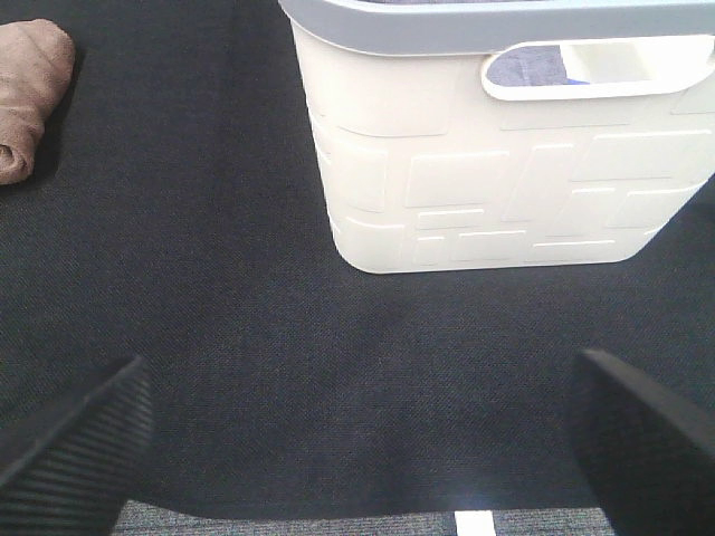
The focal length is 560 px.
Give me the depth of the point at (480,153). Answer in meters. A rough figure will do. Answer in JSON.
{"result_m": 0.28}
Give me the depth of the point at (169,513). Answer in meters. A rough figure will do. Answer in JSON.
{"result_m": 0.31}
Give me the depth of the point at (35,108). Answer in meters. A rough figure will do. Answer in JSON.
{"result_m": 0.44}
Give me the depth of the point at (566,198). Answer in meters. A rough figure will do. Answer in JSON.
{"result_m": 0.32}
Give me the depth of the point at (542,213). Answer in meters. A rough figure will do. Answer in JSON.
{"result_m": 0.34}
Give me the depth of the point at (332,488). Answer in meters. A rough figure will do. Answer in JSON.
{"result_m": 0.32}
